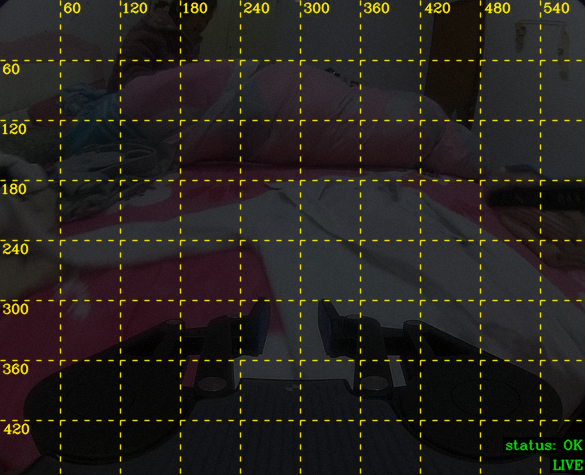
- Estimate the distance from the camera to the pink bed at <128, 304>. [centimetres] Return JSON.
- {"estimate_cm": 22.5}
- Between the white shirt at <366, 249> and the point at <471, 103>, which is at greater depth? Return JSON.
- {"estimate": "point at <471, 103>"}
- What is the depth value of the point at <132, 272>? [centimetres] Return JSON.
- {"estimate_cm": 26.6}
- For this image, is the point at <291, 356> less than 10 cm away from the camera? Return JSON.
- {"estimate": false}
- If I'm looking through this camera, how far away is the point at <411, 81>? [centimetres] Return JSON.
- {"estimate_cm": 221.0}
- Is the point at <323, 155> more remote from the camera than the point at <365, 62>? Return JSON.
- {"estimate": false}
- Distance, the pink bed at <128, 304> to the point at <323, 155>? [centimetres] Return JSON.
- {"estimate_cm": 56.9}
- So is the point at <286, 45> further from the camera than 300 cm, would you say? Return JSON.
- {"estimate": false}
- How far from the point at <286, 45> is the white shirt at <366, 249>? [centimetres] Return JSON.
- {"estimate_cm": 236.1}
